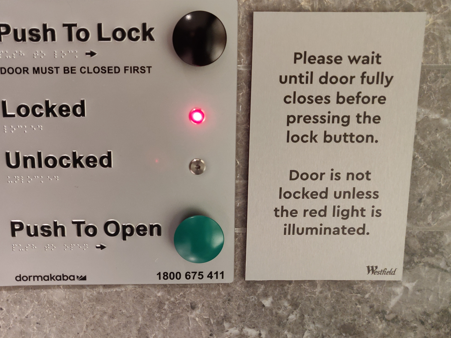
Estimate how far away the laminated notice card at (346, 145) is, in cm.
35.1
